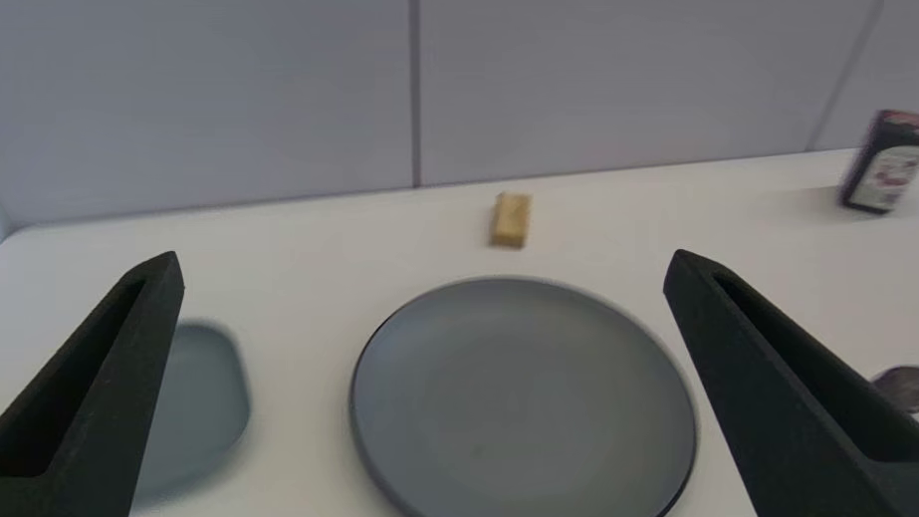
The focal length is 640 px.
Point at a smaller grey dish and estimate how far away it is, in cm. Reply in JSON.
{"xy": [203, 399], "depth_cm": 45.9}
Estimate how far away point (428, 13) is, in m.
0.518
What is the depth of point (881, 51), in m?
0.579
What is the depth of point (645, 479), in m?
0.385
